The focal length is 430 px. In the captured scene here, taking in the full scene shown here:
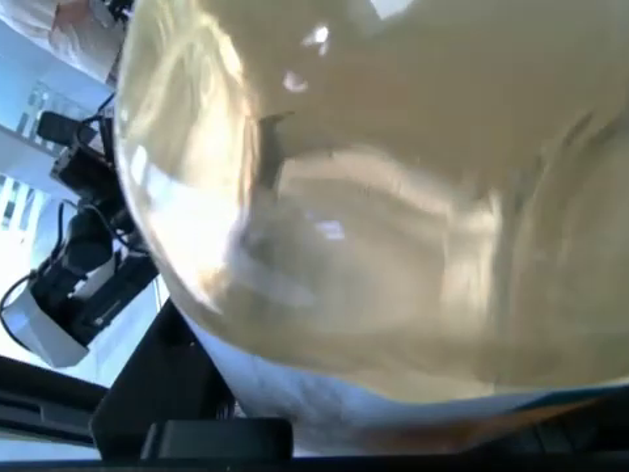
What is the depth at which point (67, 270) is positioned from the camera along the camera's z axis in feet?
1.979

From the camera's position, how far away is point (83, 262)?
0.596 meters

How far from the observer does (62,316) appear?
0.623 meters

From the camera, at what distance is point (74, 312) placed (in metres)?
0.625

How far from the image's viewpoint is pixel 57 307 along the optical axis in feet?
2.022
